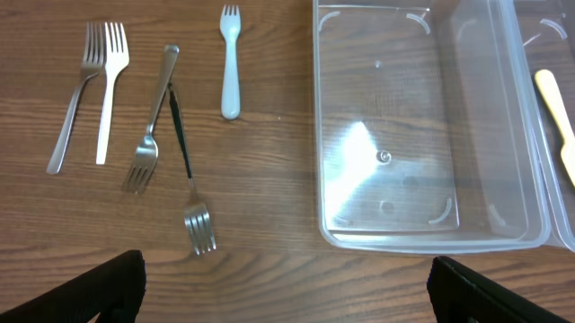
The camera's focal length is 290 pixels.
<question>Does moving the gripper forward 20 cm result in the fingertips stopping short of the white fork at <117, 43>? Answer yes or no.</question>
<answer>yes</answer>
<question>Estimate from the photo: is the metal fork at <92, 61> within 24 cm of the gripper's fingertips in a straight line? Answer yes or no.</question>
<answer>no</answer>
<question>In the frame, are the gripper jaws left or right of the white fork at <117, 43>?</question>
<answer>right</answer>
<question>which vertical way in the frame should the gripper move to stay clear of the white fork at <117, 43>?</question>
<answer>down</answer>
